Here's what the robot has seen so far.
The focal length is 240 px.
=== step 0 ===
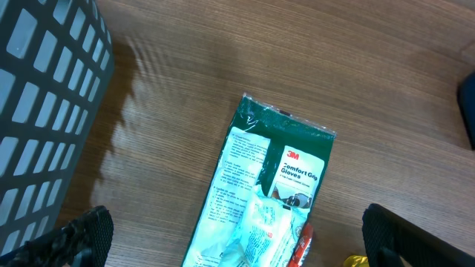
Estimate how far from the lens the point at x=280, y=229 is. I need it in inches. 10.2 in
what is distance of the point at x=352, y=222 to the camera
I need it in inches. 12.6 in
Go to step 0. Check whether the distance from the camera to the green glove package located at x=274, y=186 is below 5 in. no
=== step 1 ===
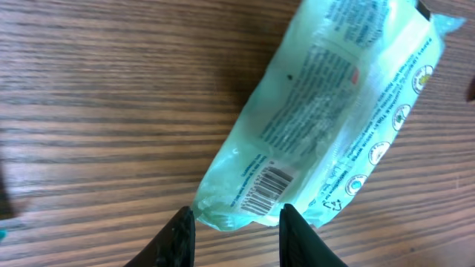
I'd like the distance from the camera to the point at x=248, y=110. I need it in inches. 3.8 in
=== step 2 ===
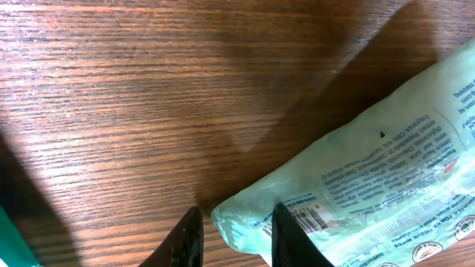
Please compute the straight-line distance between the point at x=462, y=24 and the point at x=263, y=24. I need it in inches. 3.3 in
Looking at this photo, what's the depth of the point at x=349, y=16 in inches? 3.2 in
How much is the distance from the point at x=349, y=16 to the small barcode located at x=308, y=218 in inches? 2.9 in
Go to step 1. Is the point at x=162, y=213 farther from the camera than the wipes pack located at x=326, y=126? yes
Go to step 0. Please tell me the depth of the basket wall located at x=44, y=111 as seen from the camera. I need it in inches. 6.9 in
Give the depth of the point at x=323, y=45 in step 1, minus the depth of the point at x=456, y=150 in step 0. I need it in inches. -10.7 in
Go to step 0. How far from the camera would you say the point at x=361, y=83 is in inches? 13.7 in
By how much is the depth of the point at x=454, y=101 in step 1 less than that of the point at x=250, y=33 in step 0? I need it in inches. 7.0 in
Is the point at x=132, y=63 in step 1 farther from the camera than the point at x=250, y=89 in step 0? no
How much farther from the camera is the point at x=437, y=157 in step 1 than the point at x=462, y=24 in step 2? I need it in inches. 3.3 in
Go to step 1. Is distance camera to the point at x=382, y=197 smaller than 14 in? yes
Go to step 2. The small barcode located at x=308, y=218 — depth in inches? 3.6 in
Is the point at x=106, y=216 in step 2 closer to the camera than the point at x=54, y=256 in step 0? no
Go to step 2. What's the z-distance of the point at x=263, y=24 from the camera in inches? 2.9 in
